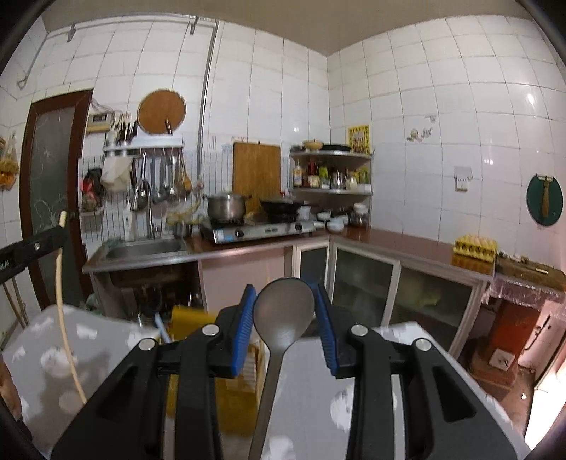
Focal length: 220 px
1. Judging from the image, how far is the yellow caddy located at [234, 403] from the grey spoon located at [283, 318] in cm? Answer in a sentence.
The vector from the yellow caddy located at [234, 403] to the grey spoon located at [283, 318] has a length of 17.0 centimetres.
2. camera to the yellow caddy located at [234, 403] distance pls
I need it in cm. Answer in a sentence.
In camera coordinates, the yellow caddy located at [234, 403] has a depth of 18.1 centimetres.
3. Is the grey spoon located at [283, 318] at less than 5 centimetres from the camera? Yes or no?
No.
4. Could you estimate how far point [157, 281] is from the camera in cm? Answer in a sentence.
The depth of point [157, 281] is 97.8 centimetres.
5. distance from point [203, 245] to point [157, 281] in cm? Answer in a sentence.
Point [203, 245] and point [157, 281] sit about 33.1 centimetres from each other.
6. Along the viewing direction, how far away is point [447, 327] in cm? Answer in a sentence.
Along the camera's viewing axis, point [447, 327] is 84.6 centimetres out.
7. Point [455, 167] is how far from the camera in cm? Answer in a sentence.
The scene depth at point [455, 167] is 114.8 centimetres.
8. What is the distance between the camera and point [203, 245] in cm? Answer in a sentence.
From the viewpoint of this photo, point [203, 245] is 116.3 centimetres away.
